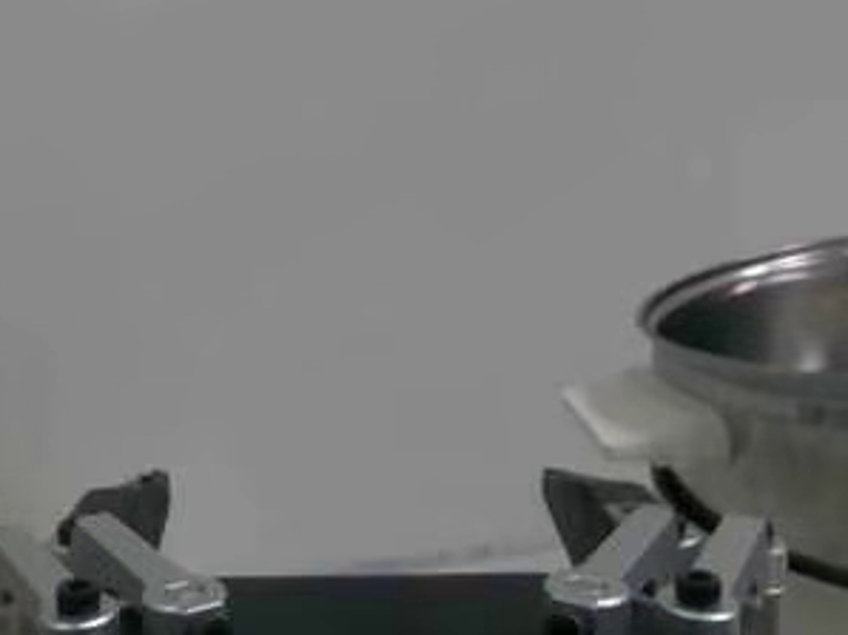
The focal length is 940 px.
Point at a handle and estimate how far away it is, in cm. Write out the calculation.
Position in the image: (638, 417)
Edges: (576, 417), (718, 417)
Apparent size = 718 - 576 = 142 px
Actual size ~ 5.6 cm
Depth = focal length * actual size / apparent size = 940 * 5.6 / 142 = 37.1 cm
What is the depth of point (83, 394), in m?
0.720
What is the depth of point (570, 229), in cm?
66.9
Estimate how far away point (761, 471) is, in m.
0.327
